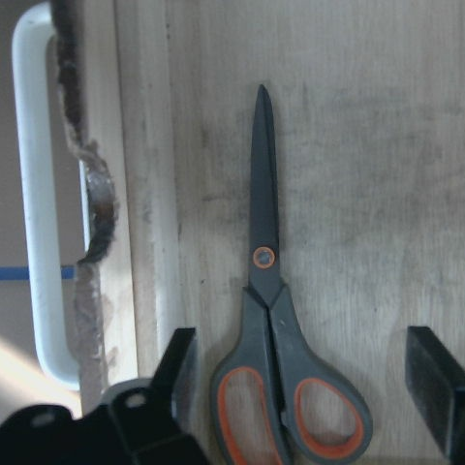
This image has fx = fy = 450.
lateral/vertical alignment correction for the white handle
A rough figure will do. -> Slide 109 mm left and 111 mm up.
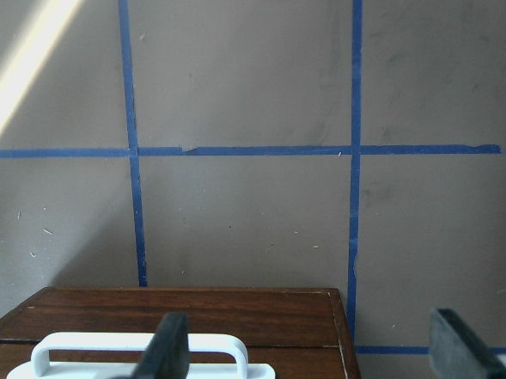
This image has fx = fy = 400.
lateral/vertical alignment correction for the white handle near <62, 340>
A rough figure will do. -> Slide 176 mm left and 83 mm down.
